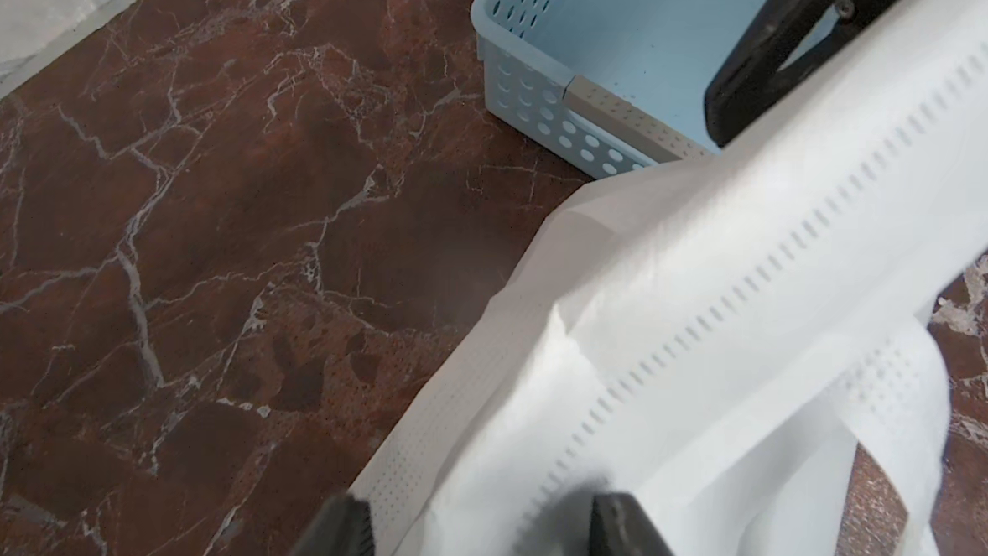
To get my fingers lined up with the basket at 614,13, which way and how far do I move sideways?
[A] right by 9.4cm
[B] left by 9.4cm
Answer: [A] right by 9.4cm
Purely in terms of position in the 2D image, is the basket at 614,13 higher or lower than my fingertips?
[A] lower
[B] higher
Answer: [B] higher
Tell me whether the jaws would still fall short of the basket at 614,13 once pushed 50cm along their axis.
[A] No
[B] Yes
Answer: [A] No
